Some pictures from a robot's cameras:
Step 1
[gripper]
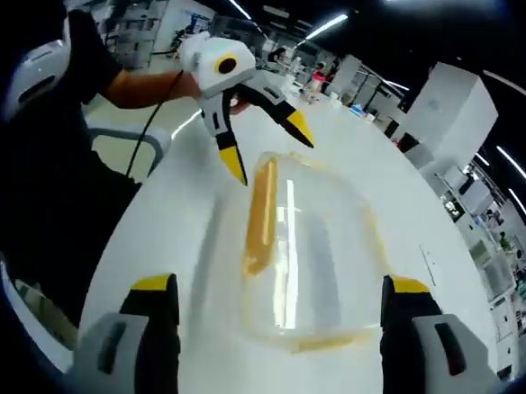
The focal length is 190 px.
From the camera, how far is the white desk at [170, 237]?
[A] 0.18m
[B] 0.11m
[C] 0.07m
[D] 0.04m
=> [A]
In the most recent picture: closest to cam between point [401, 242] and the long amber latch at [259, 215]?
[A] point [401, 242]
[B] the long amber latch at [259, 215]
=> [B]
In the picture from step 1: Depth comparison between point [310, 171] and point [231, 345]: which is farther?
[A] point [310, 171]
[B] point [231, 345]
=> [A]
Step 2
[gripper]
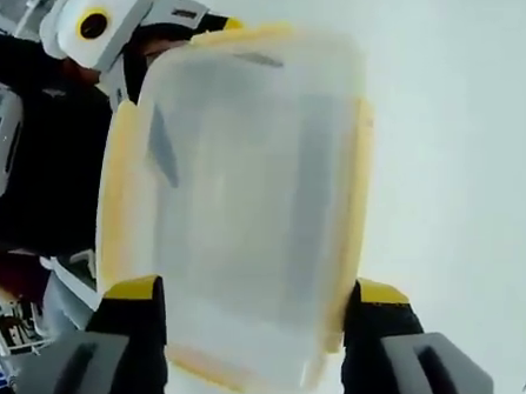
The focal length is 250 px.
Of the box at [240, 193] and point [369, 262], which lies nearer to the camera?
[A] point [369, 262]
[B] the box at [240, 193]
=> [A]
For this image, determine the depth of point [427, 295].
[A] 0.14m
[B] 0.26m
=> [A]
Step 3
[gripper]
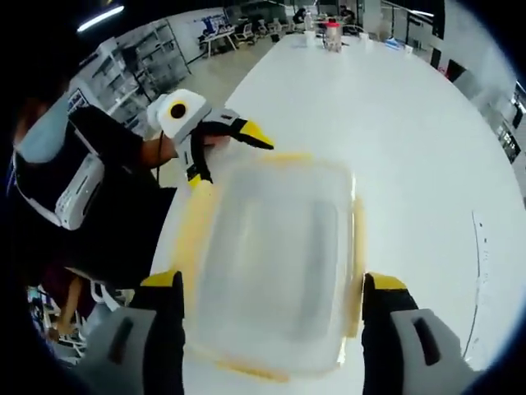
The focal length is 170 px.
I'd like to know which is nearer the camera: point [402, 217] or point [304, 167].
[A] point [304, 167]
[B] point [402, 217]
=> [B]
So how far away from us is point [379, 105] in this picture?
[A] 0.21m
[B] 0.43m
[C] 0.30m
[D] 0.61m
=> [C]
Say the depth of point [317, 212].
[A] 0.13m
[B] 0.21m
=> [B]
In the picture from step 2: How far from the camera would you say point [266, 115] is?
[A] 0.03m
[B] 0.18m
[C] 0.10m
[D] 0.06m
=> [B]
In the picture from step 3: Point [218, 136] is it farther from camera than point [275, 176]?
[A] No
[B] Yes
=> [B]
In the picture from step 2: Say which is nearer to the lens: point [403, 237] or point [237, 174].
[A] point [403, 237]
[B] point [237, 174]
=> [A]
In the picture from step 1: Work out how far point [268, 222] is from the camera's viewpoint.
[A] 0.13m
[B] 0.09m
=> [A]
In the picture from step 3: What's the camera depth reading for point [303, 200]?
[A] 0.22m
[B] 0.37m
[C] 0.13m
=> [A]
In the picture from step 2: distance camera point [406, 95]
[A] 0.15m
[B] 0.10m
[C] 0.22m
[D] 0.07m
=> [A]
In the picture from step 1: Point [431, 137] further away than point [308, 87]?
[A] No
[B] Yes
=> [B]
